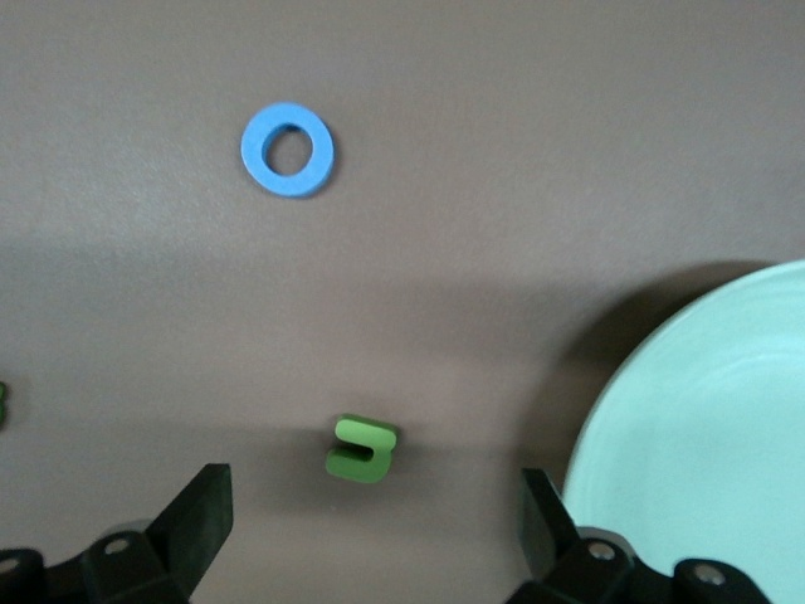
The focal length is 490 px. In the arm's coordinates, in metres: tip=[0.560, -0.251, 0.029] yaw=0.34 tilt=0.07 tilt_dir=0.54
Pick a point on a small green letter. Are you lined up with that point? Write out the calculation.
Small green letter: pixel (365, 462)
Where the gripper would land: (375, 462)
Gap right in the image ≈ -0.003 m
Gap up in the image ≈ 0.000 m
Image right, in the arm's axes = (cos(yaw), sin(yaw)) = (cos(0.34), sin(0.34)) = (0.943, 0.333)
Image up, in the arm's axes = (-sin(yaw), cos(yaw)) = (-0.333, 0.943)
Move = gap right * image right + gap up * image up = -0.003 * (0.943, 0.333) + 0.000 * (-0.333, 0.943) = (-0.003, -0.001) m
Target = tip + move = (0.560, -0.251) + (-0.003, -0.001) = (0.557, -0.252) m
Length of the move = sqrt((-0.003)^2 + (-0.001)^2) = 0.003 m
Lined up (within 0.02 m)? 0.003 < 0.02, so yes
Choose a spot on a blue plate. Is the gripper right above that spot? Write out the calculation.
Blue plate: pixel (688, 462)
Where the gripper would land: (375, 462)
Gap right in the image ≈ 0.128 m
Gap up in the image ≈ -0.007 m
Image right, in the arm's axes = (cos(yaw), sin(yaw)) = (cos(0.34), sin(0.34)) = (0.943, 0.333)
Image up, in the arm's axes = (-sin(yaw), cos(yaw)) = (-0.333, 0.943)
Move = gap right * image right + gap up * image up = 0.128 * (0.943, 0.333) + (-0.007) * (-0.333, 0.943) = (0.123, 0.036) m
Target = tip + move = (0.560, -0.251) + (0.123, 0.036) = (0.683, -0.215) m
Length of the move = sqrt(0.123^2 + 0.036^2) = 0.128 m
Lined up (within 0.02 m)? 0.128 >= 0.02, so no
